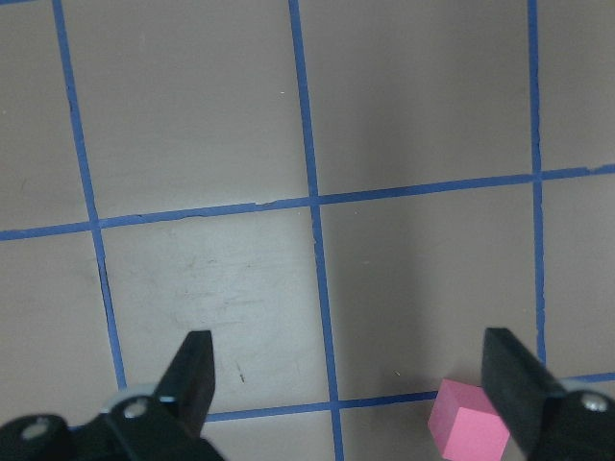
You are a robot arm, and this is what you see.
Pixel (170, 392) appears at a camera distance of 10.9 centimetres.
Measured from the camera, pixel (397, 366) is 51.3 centimetres away.
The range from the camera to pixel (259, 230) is 48.8 centimetres.
